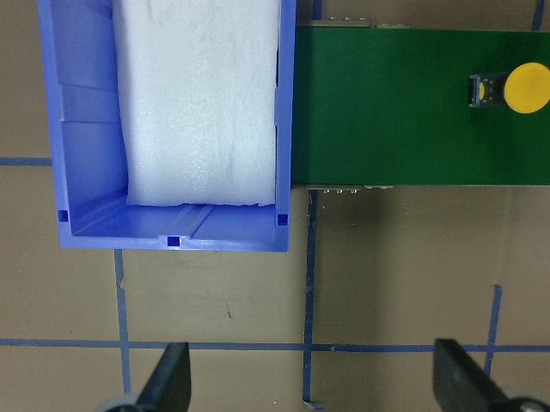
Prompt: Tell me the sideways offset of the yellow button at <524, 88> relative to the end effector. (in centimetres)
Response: right: 18.0cm

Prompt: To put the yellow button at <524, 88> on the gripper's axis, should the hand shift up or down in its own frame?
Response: up

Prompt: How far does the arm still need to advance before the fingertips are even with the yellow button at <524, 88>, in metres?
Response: roughly 0.168m

